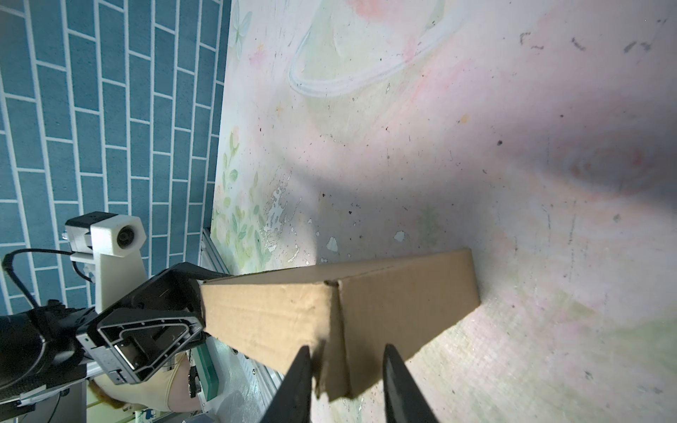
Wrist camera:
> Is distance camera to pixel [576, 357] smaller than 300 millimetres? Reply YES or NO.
YES
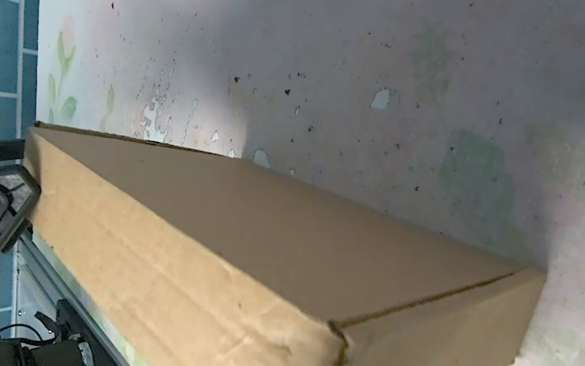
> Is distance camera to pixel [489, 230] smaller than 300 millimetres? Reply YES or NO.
YES
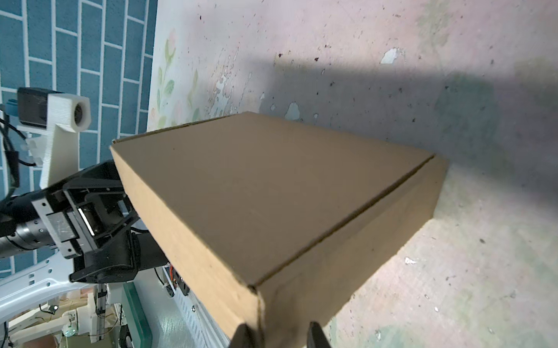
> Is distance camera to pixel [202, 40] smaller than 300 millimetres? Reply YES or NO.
NO
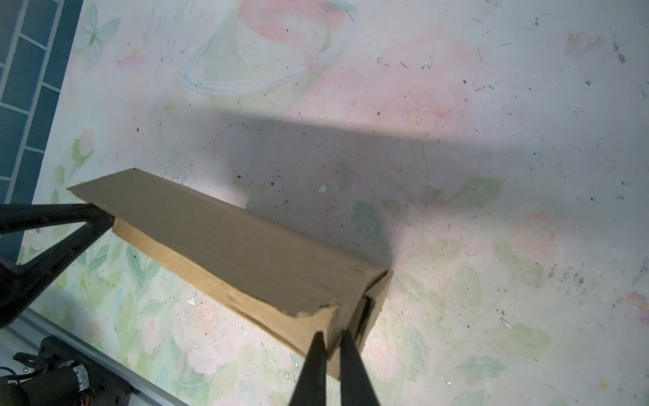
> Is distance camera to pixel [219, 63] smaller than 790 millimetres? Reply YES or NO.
YES
